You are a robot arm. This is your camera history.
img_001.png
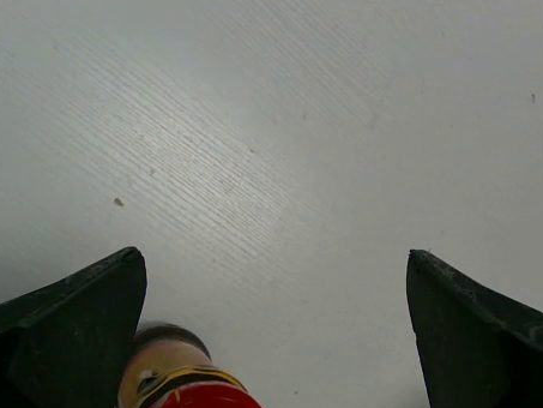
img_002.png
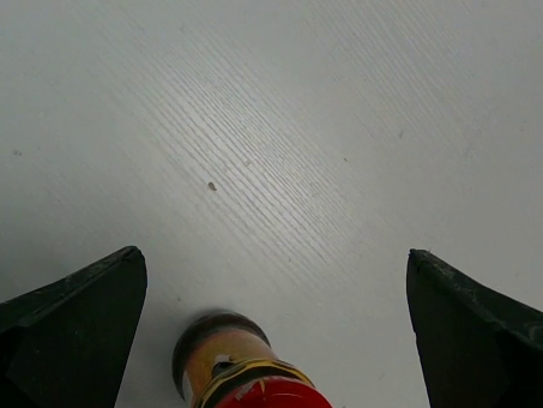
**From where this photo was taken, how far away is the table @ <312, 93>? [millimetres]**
around 340 mm

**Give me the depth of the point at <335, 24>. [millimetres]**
around 343 mm

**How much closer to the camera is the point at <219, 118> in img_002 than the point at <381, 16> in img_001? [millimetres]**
72 mm

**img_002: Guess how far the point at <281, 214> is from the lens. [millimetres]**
around 337 mm

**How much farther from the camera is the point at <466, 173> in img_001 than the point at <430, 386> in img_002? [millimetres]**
305 mm

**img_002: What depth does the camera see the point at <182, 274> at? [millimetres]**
around 319 mm

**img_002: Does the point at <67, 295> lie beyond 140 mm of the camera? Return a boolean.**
false

